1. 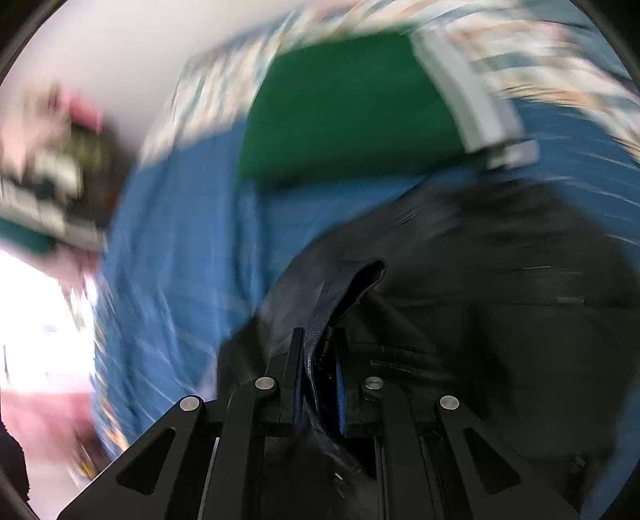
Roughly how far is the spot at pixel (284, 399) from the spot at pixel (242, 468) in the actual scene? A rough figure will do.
3 cm
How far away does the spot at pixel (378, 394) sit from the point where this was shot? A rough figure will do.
7 cm
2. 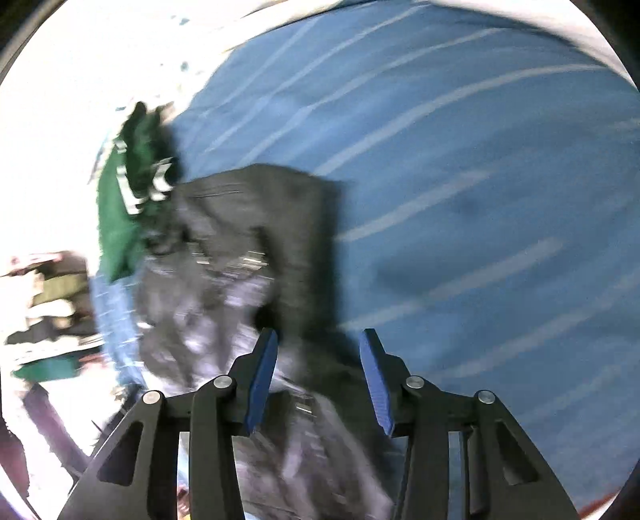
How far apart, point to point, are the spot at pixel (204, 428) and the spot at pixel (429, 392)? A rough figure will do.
7 cm
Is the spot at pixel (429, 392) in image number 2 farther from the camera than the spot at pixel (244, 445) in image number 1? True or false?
true
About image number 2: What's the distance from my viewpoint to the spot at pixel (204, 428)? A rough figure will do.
5 cm
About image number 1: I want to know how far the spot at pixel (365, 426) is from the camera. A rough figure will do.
6 cm
